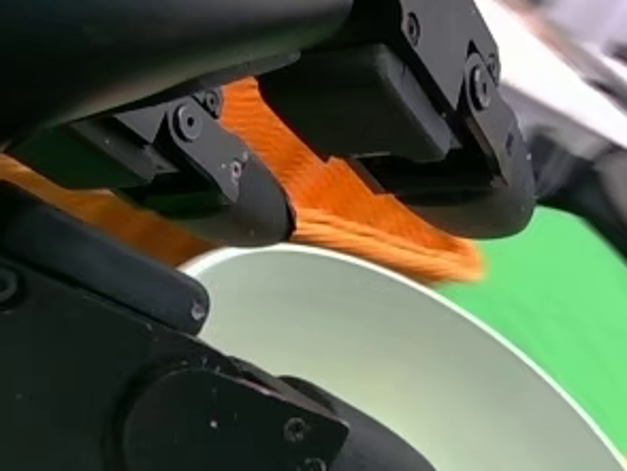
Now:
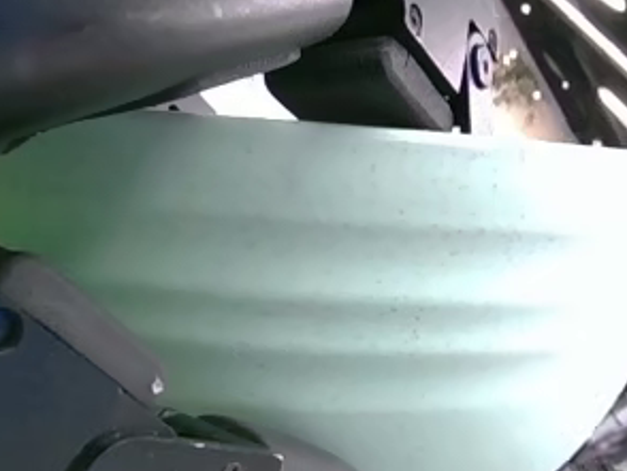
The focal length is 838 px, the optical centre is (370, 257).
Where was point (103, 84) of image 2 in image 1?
on the gripper
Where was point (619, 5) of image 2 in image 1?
out of view
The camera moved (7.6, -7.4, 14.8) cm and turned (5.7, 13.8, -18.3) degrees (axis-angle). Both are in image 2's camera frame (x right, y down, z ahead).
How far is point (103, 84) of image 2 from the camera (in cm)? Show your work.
In image 1: it moves with the camera, so can't triangulate
Depth by eye: about 8.0 cm
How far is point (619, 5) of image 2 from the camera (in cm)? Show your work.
In image 1: out of view, so can't triangulate
Depth by eye: about 563.2 cm
